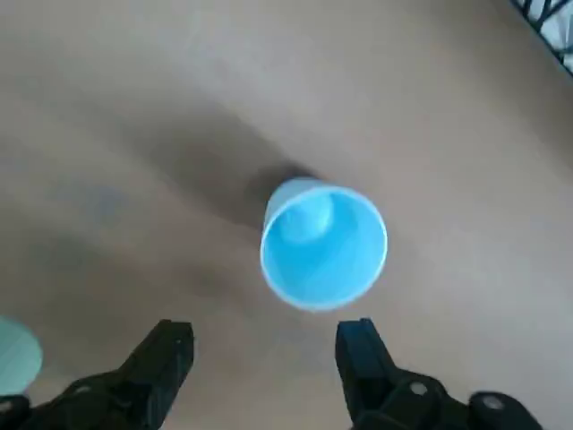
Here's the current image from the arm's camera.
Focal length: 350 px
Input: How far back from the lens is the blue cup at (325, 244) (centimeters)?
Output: I'd estimate 27.0 cm.
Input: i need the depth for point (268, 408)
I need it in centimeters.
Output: Approximately 33.6 cm.
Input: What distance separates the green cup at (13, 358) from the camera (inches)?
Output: I'd say 10.6 in.
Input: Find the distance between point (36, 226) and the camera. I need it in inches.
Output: It's about 10.0 in away.
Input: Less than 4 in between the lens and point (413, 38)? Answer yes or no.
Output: no
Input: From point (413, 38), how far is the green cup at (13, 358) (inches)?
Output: Roughly 15.4 in.
